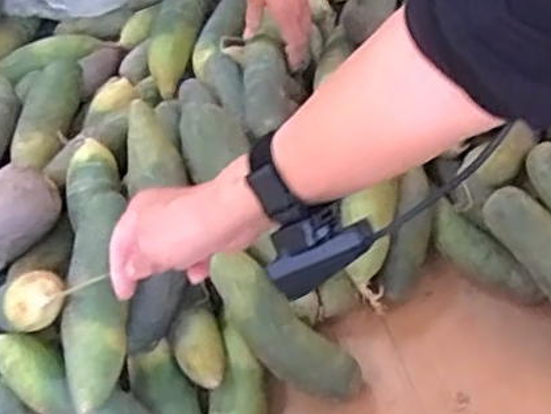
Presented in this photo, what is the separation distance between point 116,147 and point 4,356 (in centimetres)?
26.1

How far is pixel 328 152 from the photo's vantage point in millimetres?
451

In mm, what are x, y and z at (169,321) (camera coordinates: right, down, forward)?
(-103, 112, 770)

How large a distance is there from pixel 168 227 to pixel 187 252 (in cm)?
2.2

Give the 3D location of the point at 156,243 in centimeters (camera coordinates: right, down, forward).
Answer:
(-8.0, 2.4, 53.1)

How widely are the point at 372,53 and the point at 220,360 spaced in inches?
16.00

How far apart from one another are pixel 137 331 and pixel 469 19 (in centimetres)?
50.9

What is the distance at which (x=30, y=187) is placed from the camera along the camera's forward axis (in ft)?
2.664

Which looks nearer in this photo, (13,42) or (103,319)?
(103,319)

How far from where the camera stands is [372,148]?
1.449 ft

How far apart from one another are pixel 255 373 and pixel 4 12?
690 millimetres

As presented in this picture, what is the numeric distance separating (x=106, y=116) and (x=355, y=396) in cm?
43.9

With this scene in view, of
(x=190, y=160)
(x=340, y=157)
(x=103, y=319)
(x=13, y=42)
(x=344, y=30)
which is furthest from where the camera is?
(x=13, y=42)

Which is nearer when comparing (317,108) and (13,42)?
(317,108)

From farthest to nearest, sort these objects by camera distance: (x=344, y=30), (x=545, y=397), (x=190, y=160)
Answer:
(x=344, y=30)
(x=190, y=160)
(x=545, y=397)

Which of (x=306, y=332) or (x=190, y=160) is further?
(x=190, y=160)

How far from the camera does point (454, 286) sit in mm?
870

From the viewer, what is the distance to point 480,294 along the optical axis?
86.4 cm

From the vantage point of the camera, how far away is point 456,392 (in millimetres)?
795

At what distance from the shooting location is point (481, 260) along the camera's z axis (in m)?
0.829

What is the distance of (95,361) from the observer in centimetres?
68.5

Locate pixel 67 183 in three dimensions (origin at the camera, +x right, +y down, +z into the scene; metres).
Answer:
(-0.217, -0.025, 0.830)

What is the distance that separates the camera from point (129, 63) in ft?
3.530
